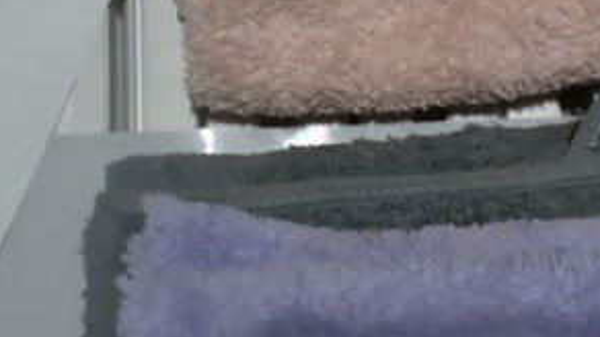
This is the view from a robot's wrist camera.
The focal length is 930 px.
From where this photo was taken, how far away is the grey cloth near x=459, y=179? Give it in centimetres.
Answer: 23.2 cm
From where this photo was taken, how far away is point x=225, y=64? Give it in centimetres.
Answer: 25.6 cm
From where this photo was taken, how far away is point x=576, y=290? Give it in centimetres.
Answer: 18.8 cm
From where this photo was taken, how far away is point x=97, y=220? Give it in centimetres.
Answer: 22.3 cm
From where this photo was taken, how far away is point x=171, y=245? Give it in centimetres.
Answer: 20.1 cm
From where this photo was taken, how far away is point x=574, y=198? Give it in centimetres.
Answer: 23.1 cm
